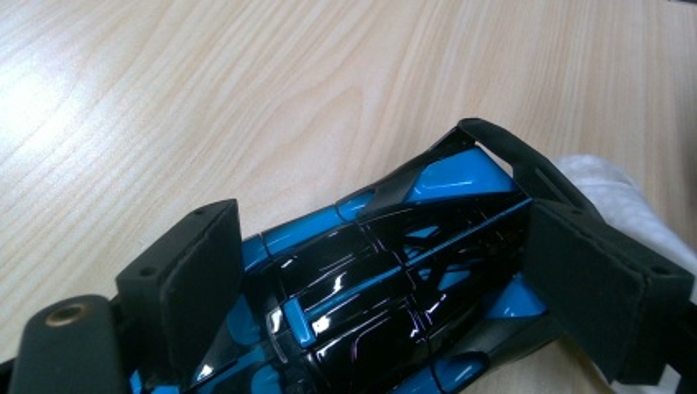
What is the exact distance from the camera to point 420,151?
0.153 meters

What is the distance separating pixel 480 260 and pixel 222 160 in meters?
0.107

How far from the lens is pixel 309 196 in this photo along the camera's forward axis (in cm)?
14.0

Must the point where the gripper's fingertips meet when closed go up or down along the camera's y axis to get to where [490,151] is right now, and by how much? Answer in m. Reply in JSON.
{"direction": "up", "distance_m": 0.022}

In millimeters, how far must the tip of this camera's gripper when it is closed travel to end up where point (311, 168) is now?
46

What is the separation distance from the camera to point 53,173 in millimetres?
142

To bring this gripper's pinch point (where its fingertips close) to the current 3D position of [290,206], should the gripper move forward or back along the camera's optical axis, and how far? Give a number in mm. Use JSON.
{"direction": "forward", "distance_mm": 24}

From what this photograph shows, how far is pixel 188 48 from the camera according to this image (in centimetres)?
18.2

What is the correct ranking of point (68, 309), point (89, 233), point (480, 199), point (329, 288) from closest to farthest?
point (68, 309)
point (329, 288)
point (480, 199)
point (89, 233)

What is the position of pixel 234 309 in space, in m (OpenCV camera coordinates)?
(-0.028, 0.027, 0.085)

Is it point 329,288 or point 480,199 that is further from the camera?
point 480,199

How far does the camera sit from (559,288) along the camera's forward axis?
7.5 centimetres

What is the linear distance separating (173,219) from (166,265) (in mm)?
77

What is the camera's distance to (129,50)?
180mm

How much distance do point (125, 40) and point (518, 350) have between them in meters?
0.220

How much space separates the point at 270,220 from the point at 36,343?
0.084 m

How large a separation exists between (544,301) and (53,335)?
0.096 metres

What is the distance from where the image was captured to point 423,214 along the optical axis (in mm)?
104

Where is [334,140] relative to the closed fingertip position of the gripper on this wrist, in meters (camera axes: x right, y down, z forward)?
(-0.016, -0.032, 0.041)

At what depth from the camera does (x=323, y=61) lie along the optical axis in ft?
0.590

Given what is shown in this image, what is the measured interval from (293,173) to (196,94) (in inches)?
2.56

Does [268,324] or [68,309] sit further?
[268,324]

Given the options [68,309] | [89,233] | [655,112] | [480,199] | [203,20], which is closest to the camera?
[68,309]

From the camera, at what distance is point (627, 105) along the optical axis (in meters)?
0.172

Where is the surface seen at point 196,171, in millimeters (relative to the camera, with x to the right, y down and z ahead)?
(-62, -10, 144)

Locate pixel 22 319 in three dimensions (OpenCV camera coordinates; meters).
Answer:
(-0.105, 0.039, 0.114)

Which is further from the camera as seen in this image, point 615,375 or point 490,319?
point 490,319
